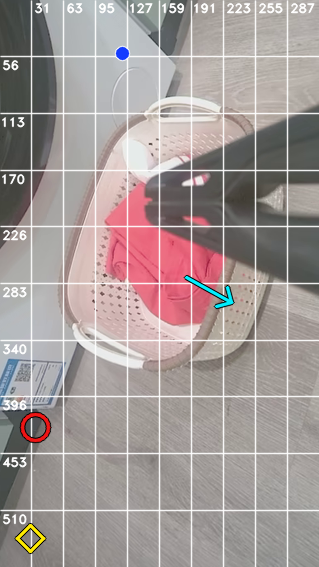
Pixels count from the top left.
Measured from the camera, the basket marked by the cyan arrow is 17.9 inches away.
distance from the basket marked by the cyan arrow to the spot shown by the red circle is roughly 18.5 inches
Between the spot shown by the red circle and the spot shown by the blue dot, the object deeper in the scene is the spot shown by the red circle.
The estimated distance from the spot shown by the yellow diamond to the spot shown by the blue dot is 31.6 inches.
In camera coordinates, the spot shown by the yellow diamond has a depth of 29.2 inches.
